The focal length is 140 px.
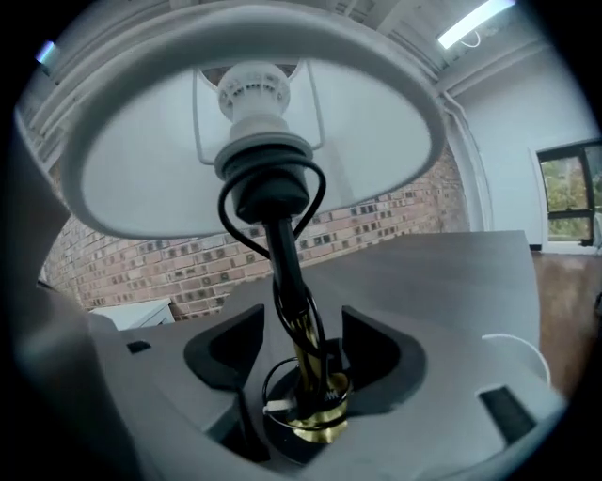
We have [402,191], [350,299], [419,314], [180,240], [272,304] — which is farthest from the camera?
[402,191]

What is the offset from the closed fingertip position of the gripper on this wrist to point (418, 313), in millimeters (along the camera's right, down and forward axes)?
(218, 86, 91)

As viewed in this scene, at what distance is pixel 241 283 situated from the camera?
0.661 meters

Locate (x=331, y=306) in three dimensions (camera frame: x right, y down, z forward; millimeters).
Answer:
(69, 166, 315)

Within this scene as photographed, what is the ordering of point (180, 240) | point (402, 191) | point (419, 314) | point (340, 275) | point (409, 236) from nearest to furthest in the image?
point (419, 314)
point (340, 275)
point (180, 240)
point (409, 236)
point (402, 191)

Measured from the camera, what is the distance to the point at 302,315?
0.088m

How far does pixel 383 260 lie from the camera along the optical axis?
0.528 metres

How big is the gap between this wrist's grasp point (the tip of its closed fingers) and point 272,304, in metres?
0.328

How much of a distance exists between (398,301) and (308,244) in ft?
1.763

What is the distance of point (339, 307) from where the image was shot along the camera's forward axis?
302 mm

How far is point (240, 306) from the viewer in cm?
40.9

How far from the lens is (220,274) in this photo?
2.081ft

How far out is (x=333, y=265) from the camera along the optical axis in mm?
649

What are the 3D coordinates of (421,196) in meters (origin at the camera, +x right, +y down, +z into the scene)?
(1.098, -0.376, 1.047)

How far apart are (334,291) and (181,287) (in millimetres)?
747

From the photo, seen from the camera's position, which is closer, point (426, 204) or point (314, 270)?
point (314, 270)

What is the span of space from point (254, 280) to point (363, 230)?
2.302 ft

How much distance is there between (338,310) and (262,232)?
0.525 m

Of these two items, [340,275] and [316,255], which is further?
[316,255]

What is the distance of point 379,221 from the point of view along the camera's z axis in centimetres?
88.9

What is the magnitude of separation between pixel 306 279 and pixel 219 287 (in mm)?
446

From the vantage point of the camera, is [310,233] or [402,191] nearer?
[310,233]

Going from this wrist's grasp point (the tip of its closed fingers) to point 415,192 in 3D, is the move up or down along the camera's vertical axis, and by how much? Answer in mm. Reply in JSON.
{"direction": "up", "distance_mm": 454}

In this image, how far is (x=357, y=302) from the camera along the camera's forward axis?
299 millimetres

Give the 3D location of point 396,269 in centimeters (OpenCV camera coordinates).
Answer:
(31.2, 10.5, 41.4)

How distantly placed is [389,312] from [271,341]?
0.776ft

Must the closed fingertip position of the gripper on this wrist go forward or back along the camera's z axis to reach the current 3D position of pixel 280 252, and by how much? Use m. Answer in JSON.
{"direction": "back", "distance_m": 0.032}
